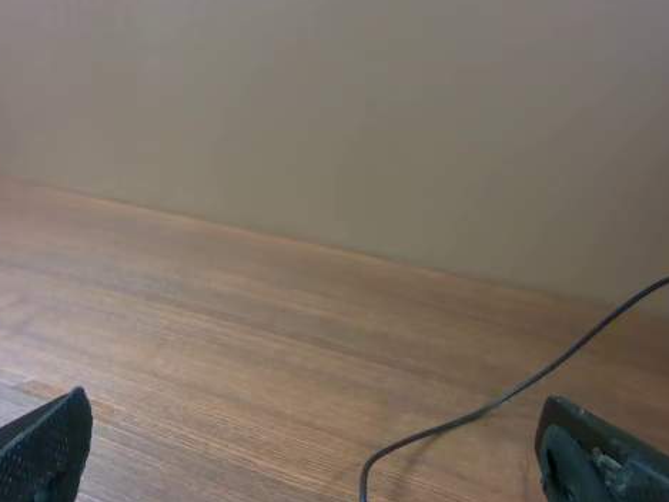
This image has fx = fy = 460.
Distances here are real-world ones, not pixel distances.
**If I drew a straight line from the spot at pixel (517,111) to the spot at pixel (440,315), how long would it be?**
My estimate is 0.250m.

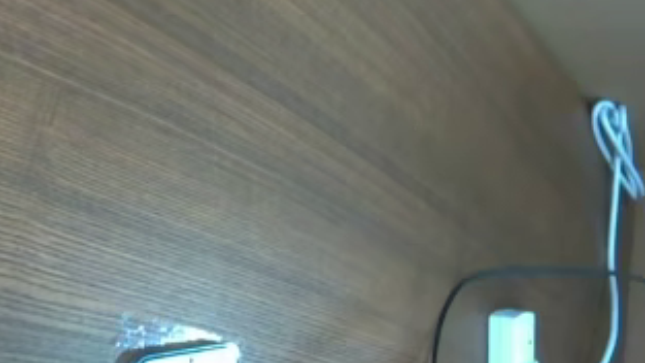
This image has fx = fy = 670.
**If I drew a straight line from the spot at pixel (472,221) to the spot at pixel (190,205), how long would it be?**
My estimate is 0.335m.

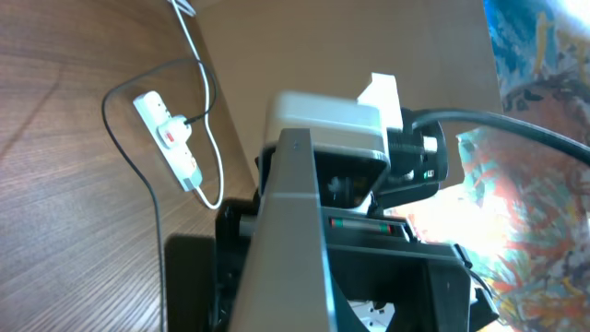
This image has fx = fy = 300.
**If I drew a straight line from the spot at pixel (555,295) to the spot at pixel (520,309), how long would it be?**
My estimate is 0.290m.

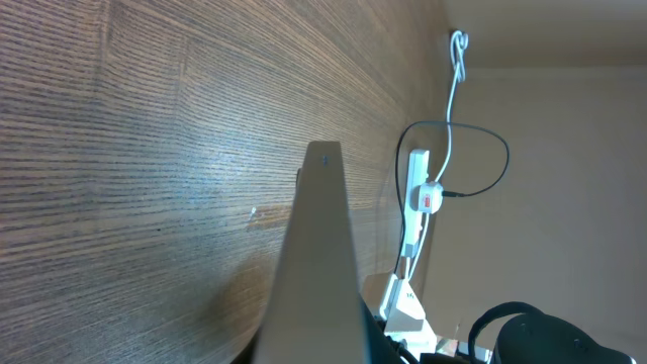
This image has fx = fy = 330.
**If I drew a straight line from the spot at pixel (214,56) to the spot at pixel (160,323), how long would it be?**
My estimate is 0.145m.

